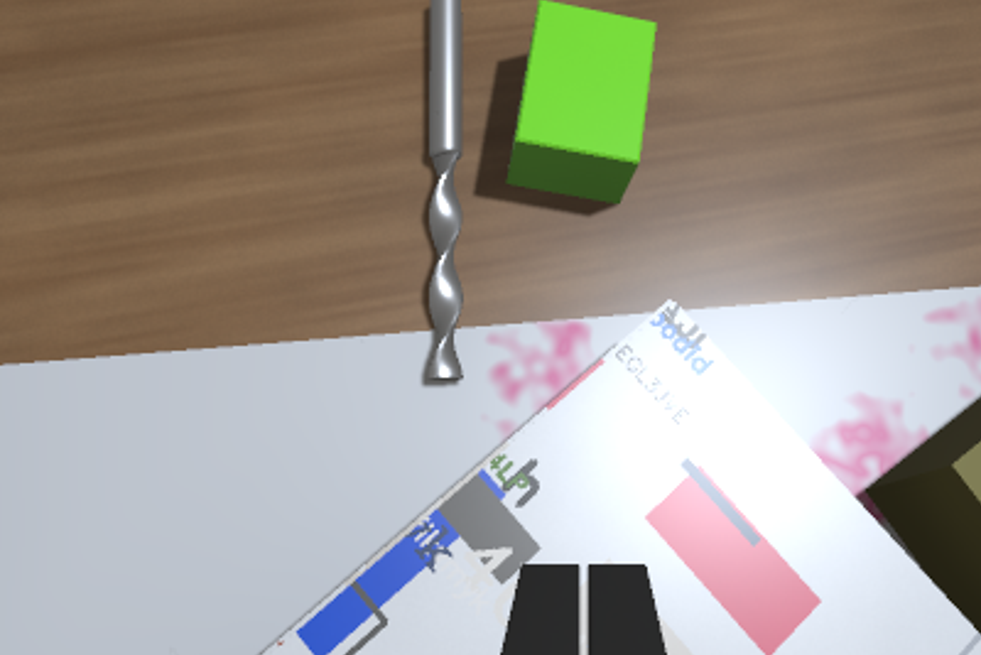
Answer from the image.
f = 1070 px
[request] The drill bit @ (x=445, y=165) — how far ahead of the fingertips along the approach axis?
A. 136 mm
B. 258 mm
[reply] A.
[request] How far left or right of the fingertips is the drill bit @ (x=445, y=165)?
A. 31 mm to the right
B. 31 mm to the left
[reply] B.
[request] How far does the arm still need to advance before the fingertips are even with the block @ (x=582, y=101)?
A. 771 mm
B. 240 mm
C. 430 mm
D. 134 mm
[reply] D.
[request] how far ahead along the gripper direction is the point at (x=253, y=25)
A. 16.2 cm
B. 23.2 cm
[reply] A.
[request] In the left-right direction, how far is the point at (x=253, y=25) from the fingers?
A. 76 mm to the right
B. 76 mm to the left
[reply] B.
